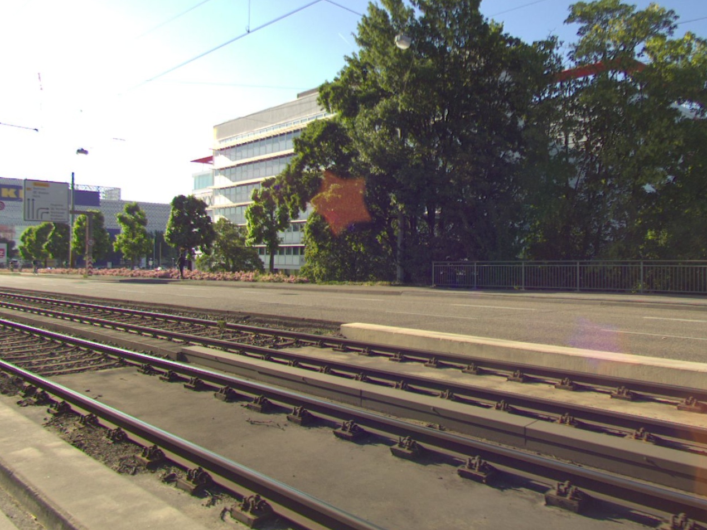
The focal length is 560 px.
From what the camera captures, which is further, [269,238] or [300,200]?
[269,238]

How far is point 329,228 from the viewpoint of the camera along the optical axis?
35180 mm

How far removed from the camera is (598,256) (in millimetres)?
24133

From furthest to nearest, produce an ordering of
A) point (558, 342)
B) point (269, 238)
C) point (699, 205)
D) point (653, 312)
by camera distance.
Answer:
point (269, 238)
point (699, 205)
point (653, 312)
point (558, 342)

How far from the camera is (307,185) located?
29736 mm

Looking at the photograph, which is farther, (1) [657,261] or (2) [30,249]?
(2) [30,249]

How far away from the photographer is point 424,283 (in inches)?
1091

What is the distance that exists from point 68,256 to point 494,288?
63570 millimetres

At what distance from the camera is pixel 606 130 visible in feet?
86.6

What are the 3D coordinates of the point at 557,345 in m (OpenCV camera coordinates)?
(3.50, 1.34, 9.33)

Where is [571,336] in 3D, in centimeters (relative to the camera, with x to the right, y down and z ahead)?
(420, 133, 1047)

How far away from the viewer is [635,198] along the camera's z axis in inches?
941

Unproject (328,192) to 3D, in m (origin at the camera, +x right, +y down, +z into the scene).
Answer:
(-1.21, -3.47, 27.57)

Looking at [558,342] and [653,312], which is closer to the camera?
[558,342]

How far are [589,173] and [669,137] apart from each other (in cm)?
566

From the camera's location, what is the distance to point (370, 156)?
26.5 meters

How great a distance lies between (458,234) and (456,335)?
50.9 ft

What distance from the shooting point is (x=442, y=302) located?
65.0ft

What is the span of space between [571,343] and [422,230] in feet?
85.1

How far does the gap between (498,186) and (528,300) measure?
897 cm

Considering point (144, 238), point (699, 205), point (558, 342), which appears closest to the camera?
point (558, 342)

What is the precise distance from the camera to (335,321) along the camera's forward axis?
13407mm

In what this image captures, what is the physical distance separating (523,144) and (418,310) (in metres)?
16.5
